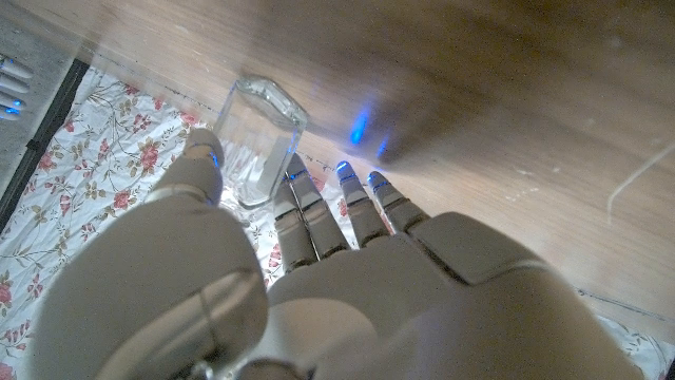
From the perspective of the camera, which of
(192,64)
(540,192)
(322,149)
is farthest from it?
(322,149)

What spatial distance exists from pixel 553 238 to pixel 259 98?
19.7 centimetres

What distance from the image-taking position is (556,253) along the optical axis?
186 mm

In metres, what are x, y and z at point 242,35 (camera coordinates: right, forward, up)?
(-0.038, 0.100, 0.062)

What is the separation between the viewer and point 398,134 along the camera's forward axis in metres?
0.118

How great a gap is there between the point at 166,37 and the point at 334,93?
4.83 inches

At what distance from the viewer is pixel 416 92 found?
0.079 metres

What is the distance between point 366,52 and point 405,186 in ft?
0.513

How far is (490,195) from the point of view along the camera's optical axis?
13.6 centimetres

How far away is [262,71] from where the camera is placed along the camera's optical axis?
125 millimetres

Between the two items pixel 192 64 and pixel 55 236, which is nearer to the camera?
pixel 192 64

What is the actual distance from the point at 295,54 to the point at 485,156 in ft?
0.281

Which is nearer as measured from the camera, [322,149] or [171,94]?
[322,149]

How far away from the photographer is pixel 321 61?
9.0cm

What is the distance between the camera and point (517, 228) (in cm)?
17.1

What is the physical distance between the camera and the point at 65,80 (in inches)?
26.92

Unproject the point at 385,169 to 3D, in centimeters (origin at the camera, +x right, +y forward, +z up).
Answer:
(4.4, 19.4, 2.0)

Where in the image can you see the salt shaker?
[259,139]
